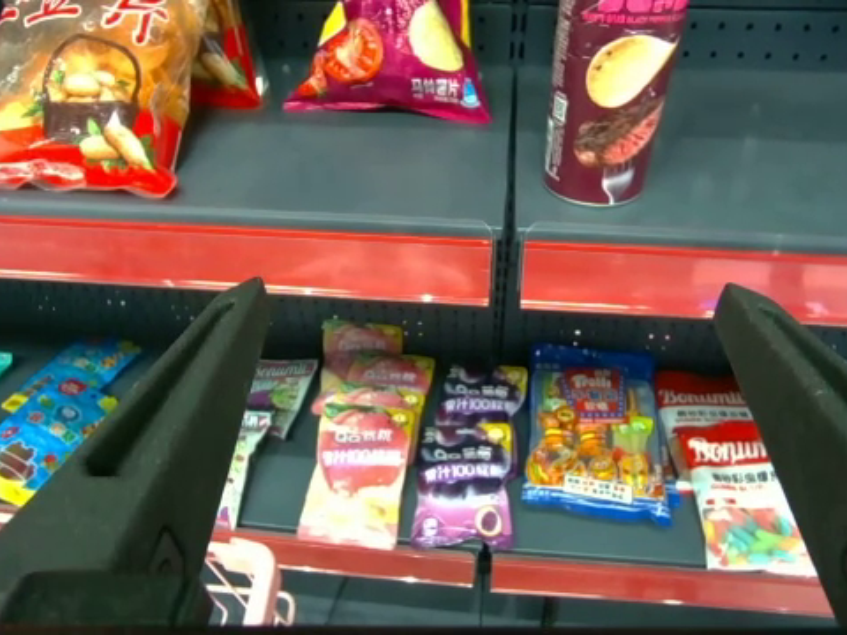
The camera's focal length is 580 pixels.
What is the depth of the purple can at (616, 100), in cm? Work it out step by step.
Real size ≈ 6.1 cm
Edges: (553, 94), (662, 105)
Size in the image = √((662 - 553)² + (105 - 94)²) = 110 px
Depth = focal length × real size / size in the image = 580 × 6.1 / 110 = 32.2 cm
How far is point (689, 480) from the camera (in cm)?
65.3
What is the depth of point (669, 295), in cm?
32.9
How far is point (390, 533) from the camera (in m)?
0.621
